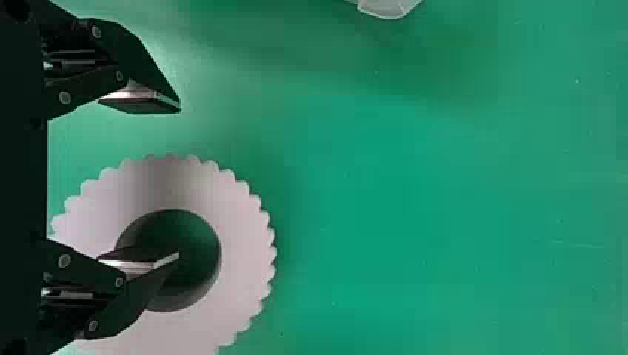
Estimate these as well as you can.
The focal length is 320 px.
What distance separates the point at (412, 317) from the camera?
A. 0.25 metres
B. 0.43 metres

A.

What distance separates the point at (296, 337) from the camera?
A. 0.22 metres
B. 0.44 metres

A.

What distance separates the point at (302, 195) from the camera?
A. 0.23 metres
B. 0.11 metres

A.

